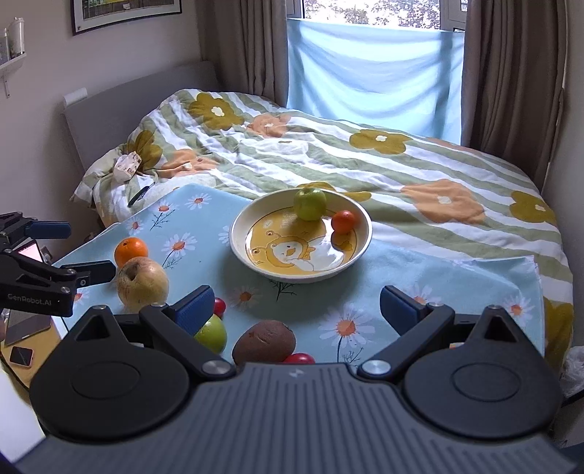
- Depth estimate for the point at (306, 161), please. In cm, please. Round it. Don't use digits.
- one hundred four centimetres
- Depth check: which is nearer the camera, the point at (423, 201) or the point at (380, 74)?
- the point at (423, 201)
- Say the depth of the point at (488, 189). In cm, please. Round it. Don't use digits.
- eighty-two centimetres
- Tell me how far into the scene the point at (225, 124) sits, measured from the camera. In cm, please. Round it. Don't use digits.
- one hundred thirty-one centimetres
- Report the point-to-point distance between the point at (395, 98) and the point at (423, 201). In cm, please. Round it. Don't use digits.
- ninety-four centimetres
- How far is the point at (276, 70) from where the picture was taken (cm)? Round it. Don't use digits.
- one hundred fifty-seven centimetres
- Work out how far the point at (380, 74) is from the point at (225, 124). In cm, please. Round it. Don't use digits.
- ninety-four centimetres
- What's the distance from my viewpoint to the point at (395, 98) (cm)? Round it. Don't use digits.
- one hundred forty-one centimetres
